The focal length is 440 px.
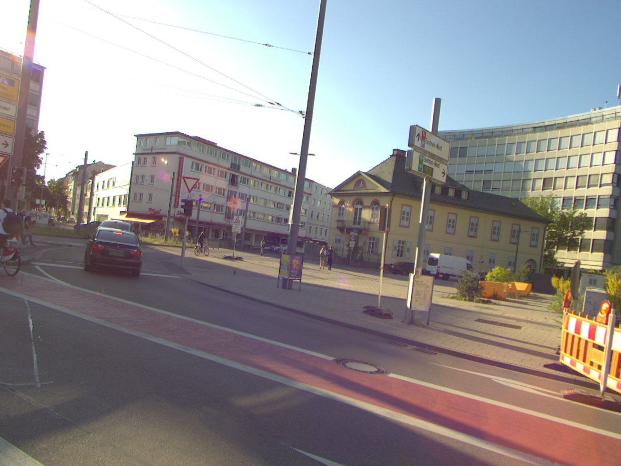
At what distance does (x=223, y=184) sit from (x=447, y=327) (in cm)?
6623

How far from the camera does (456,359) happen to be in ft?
29.0

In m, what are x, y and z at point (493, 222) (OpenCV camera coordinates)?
(23.66, -1.33, 60.08)

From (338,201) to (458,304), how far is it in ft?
136

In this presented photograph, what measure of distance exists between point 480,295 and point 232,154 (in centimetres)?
6027

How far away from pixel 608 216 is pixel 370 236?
130 feet

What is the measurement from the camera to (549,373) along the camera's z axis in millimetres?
8300

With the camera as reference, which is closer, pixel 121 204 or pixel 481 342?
pixel 481 342

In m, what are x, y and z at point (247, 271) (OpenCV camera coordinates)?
(-3.53, 2.06, 23.98)

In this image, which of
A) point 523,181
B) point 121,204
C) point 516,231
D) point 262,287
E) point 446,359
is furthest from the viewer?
point 523,181

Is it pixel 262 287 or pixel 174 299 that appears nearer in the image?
pixel 174 299

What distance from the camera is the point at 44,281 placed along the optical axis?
9.98 m

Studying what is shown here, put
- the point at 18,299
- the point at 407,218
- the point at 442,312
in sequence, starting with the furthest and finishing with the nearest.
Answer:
1. the point at 407,218
2. the point at 442,312
3. the point at 18,299

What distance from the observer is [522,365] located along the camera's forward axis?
8597 millimetres

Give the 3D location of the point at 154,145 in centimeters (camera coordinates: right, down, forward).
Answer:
(-2491, -1350, 6851)

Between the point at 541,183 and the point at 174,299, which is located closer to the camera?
the point at 174,299

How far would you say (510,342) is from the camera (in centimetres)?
1092

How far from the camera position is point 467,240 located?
58.4 meters

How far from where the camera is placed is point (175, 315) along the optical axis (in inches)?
333

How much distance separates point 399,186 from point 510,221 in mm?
17151

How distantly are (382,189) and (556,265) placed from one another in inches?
1105

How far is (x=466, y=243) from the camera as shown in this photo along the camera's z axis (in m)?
58.3

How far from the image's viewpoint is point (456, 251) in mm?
57709
